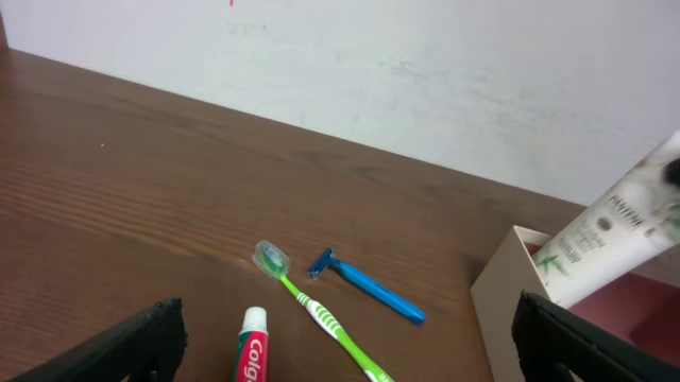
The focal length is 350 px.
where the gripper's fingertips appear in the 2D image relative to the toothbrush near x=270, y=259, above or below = below
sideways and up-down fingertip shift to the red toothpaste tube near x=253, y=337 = 0.062 m to the left and 0.124 m down
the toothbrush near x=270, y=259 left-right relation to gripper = left
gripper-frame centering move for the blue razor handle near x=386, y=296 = 0.040 m to the right and 0.155 m down
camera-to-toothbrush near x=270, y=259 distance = 0.315 m
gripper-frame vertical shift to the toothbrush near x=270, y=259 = 0.121 m down
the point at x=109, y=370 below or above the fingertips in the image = below
